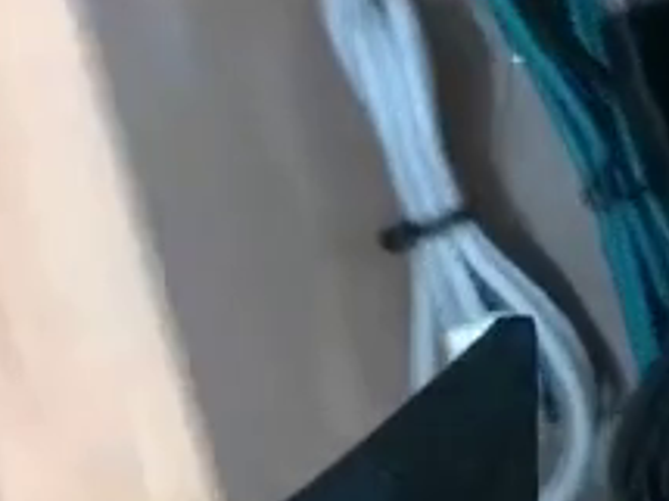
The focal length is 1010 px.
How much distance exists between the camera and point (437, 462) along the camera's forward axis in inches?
2.83

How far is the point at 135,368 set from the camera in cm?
26.9

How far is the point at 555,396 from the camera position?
207 mm

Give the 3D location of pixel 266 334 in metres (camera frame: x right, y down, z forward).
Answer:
(-0.015, 0.020, 0.250)

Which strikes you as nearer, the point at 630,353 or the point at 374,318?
the point at 630,353

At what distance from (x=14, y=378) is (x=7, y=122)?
66 mm

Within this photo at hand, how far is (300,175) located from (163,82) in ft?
0.136

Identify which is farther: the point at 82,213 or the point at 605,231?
the point at 82,213

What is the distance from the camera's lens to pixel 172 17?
0.248 m

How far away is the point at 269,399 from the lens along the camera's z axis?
0.253 meters

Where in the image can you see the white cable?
(446, 256)

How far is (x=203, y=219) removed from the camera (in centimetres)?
25.3

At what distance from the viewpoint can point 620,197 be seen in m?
0.184

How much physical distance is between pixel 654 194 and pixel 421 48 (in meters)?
0.056

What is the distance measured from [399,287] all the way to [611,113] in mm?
70

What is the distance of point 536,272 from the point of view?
21.6 centimetres

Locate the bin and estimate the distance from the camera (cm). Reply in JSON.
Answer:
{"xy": [160, 79], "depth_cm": 25.2}

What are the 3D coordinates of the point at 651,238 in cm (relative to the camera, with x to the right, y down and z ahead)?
(5.9, -0.2, 18.1)

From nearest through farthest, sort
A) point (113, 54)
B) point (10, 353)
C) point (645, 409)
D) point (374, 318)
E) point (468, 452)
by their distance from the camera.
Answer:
point (468, 452) < point (645, 409) < point (374, 318) < point (113, 54) < point (10, 353)
